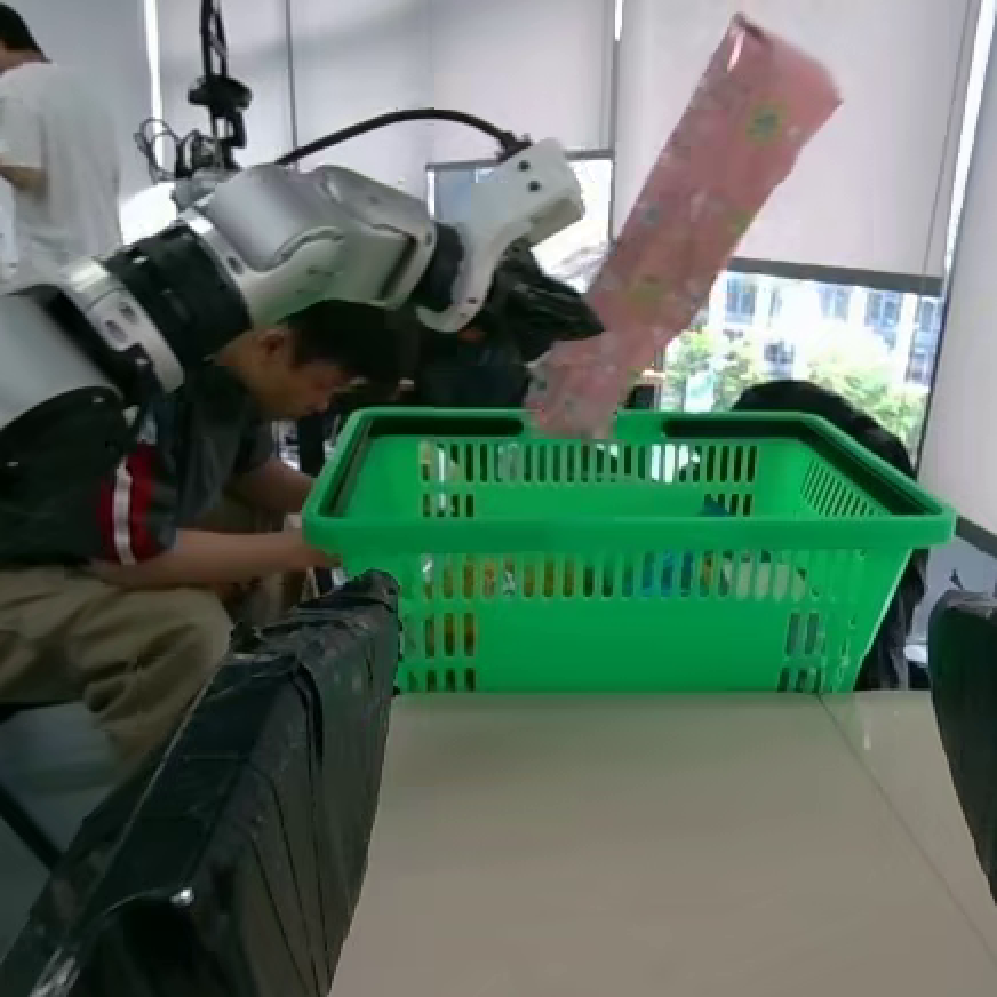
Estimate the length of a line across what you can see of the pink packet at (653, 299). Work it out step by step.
Physical span: about 25.8 cm
Edge pixels: (578, 436), (793, 48)
Span in the image = sqrt((793 - 578)^2 + (436 - 48)^2) = 444 px
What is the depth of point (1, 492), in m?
0.353
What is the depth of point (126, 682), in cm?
100.3
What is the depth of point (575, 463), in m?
0.809
